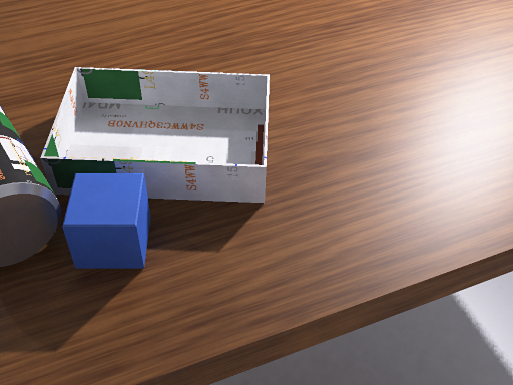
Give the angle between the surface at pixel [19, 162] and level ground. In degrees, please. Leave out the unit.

41

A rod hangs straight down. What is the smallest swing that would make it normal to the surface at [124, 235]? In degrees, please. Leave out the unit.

90

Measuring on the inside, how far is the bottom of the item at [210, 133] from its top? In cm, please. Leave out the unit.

3.3

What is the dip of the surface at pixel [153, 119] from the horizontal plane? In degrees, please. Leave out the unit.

0

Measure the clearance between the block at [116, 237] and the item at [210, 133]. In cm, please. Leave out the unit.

1.7

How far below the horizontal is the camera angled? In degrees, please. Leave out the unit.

47

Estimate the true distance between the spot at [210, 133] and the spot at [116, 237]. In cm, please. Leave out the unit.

13.9

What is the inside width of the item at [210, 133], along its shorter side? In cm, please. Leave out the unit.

9.6

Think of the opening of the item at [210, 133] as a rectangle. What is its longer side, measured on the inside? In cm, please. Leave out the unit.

14.5

